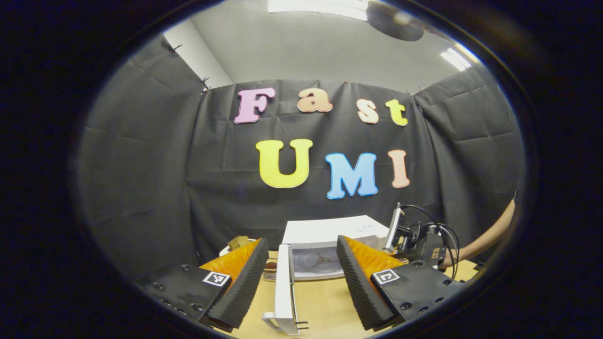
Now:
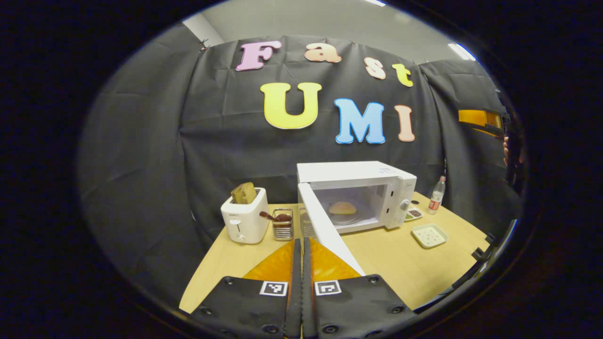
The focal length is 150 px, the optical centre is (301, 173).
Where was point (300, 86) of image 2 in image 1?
[292, 143]
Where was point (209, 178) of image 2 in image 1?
[213, 225]
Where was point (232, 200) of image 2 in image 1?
[228, 249]
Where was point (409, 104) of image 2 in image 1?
[403, 146]
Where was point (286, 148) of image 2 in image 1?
[281, 205]
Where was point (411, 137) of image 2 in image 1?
[406, 182]
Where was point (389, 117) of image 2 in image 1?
[382, 166]
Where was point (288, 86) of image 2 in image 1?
[281, 144]
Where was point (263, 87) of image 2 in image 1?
[258, 145]
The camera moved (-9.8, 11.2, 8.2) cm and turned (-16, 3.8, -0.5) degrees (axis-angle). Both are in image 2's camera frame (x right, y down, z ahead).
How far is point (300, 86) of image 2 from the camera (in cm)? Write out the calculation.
In image 1: (292, 143)
Lens distortion: too large to triangulate
Depth ≈ 71.1 cm
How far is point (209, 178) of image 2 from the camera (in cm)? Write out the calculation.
In image 1: (213, 225)
Lens distortion: too large to triangulate
Depth ≈ 72.8 cm
